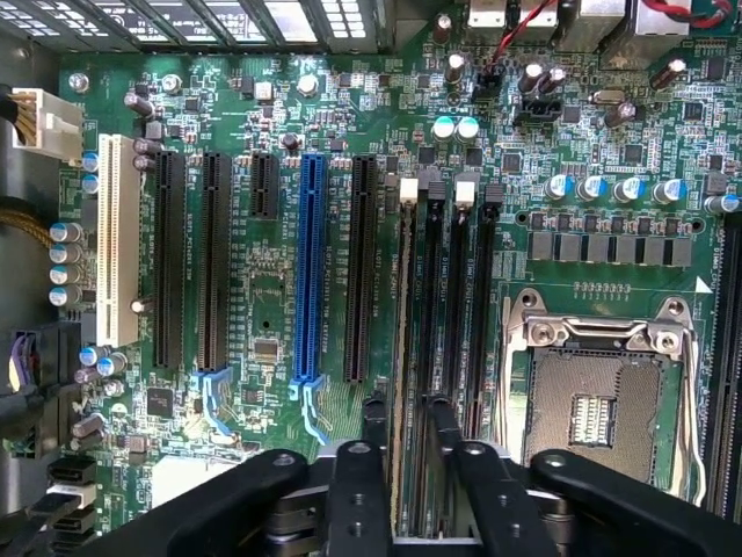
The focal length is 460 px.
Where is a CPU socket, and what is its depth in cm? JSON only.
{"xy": [597, 406], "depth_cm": 18.1}
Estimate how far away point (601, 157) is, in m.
0.177
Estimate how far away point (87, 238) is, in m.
0.197
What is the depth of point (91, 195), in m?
0.195
